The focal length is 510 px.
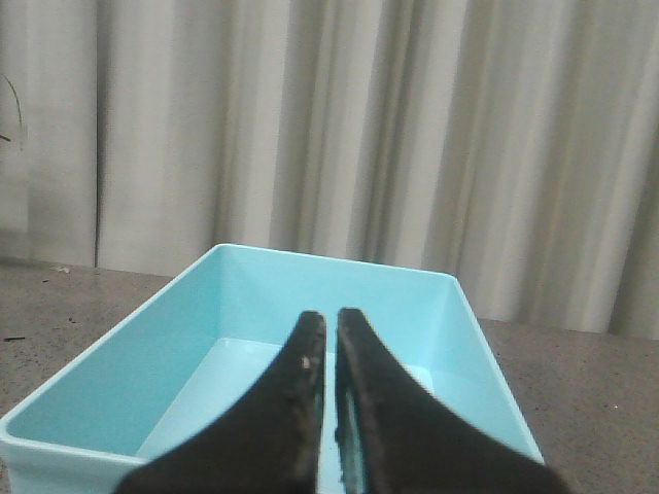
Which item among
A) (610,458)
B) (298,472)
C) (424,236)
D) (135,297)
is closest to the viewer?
(298,472)

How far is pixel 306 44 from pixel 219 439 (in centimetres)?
62.5

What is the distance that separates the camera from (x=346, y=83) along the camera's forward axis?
2.094 feet

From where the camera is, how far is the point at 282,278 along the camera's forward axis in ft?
1.64

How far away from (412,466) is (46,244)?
0.72m

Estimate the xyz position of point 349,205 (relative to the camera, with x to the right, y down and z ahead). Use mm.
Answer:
(25, -28, 656)

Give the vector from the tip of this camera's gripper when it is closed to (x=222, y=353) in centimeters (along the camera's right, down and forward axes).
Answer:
(-10.2, 8.8, 37.0)

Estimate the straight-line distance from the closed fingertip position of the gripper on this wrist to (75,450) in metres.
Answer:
0.15

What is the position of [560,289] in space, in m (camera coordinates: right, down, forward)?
(0.309, 0.085, 0.686)

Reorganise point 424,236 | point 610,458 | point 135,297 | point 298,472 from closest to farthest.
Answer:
point 298,472
point 610,458
point 135,297
point 424,236

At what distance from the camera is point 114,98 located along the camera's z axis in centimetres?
63.2

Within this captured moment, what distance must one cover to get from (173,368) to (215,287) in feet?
0.34

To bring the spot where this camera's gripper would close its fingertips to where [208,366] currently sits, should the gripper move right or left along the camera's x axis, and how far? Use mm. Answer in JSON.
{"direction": "left", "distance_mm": 109}

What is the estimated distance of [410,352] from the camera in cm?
50.9

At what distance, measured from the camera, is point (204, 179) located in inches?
25.79

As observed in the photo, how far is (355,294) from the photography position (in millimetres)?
500

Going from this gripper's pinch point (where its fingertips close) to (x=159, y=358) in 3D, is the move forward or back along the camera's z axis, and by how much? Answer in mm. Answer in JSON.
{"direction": "forward", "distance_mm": 249}

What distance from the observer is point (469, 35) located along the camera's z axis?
0.61 metres

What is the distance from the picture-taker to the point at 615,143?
0.63 m

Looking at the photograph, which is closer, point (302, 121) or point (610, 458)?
point (610, 458)

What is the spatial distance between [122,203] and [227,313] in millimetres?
250

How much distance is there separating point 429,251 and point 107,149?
17.05 inches

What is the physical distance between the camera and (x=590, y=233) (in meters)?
0.66

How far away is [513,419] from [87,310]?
0.46 meters

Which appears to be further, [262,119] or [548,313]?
[548,313]

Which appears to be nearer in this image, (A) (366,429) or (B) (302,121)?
(A) (366,429)

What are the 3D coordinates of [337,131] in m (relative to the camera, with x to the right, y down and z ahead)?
(0.009, -0.123, 0.654)
